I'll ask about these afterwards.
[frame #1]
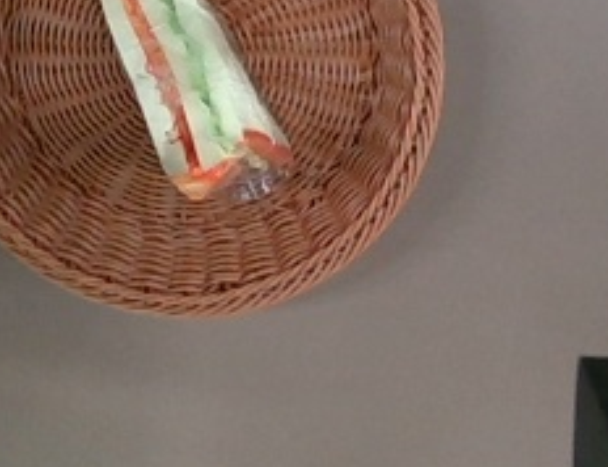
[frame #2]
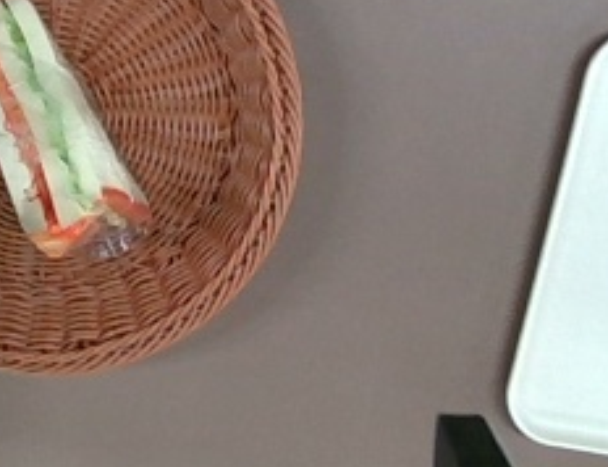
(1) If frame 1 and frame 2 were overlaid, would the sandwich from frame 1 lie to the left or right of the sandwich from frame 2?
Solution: Right
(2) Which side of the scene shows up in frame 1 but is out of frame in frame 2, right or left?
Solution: Left
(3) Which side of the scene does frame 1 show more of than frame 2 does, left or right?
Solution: Left
